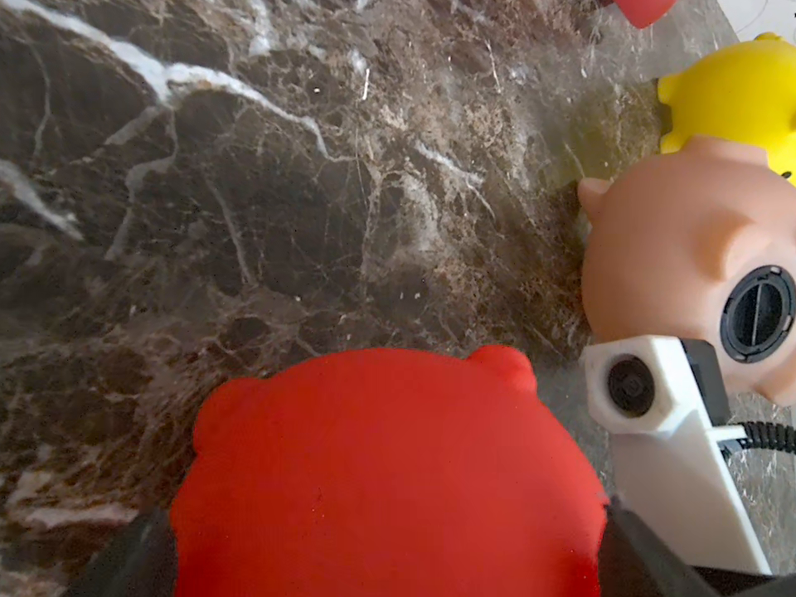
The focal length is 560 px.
What's the fingertip-to-target distance if the target is the peach piggy bank @ x=714, y=259 in cm? Just the number.
20.7
Tell me how much farther the gripper must advance to line up with the yellow piggy bank @ x=752, y=94. Report lengths in cm. Just the number.
32.7
Is the tool tip left of the yellow piggy bank @ x=752, y=94? (Y/N)
Y
What's the depth to the red piggy bank @ x=387, y=515 in cm? Just the number.
10.1
